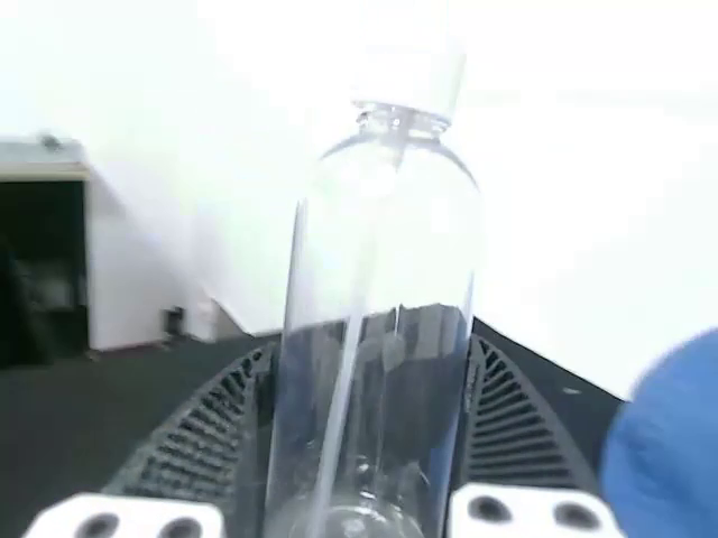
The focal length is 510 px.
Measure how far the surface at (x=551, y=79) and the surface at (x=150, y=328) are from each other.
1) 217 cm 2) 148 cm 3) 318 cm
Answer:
2
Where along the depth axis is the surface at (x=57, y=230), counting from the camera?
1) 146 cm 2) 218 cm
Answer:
1
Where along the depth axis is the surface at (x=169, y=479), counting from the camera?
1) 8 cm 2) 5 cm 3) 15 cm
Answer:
1
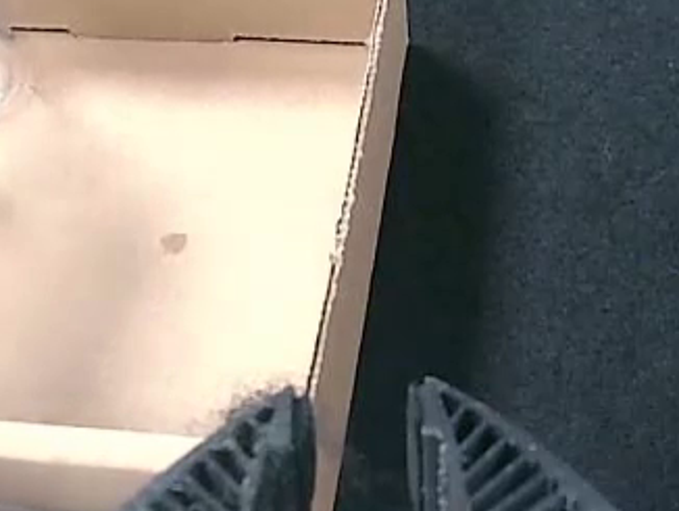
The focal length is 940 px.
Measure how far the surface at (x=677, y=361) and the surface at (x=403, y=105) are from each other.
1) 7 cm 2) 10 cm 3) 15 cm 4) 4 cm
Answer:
2
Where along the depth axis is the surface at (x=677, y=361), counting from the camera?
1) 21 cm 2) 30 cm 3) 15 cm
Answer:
1
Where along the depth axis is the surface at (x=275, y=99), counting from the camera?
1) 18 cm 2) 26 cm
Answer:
2
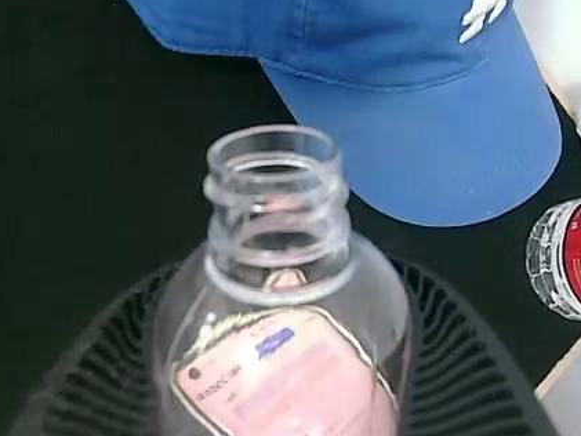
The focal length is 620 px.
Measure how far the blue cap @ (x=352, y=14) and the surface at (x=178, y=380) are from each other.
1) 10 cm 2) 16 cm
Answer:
2
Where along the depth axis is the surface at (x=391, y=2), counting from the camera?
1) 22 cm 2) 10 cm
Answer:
1
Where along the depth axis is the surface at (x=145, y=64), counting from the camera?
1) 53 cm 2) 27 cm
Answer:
2
